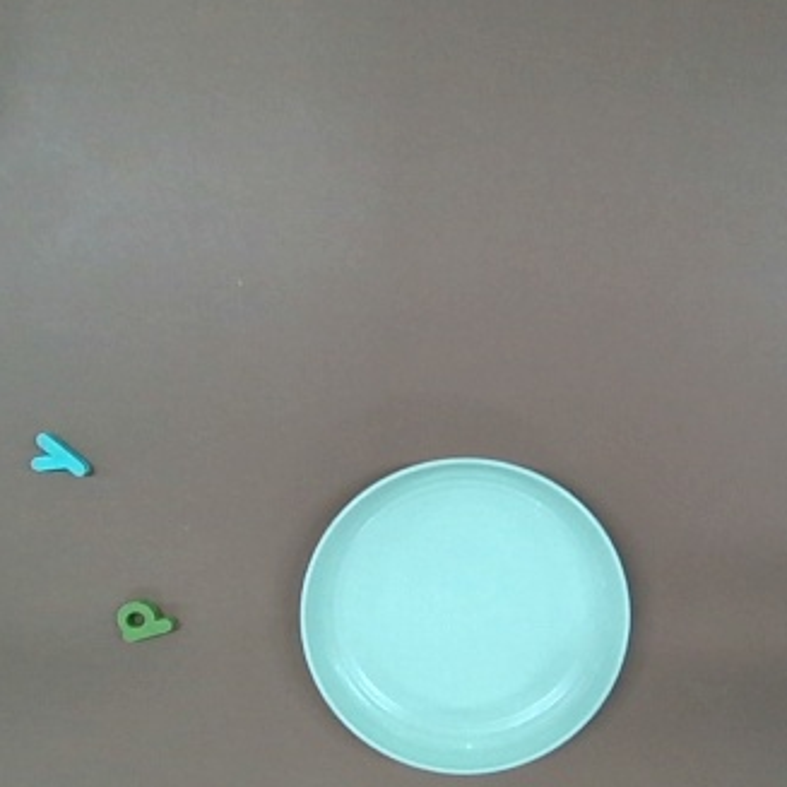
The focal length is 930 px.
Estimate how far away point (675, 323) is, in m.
0.559
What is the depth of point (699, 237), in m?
0.551
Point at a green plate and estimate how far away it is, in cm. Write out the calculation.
Position in the image: (465, 617)
Opposite edges: (302, 616), (631, 616)
Span in the image = 631 − 302 = 329 px
Physical span ≈ 20.0 cm
Distance = focal length × physical span / span in the image = 930 × 20.0 / 329 = 56.5 cm
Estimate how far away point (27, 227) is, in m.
0.546
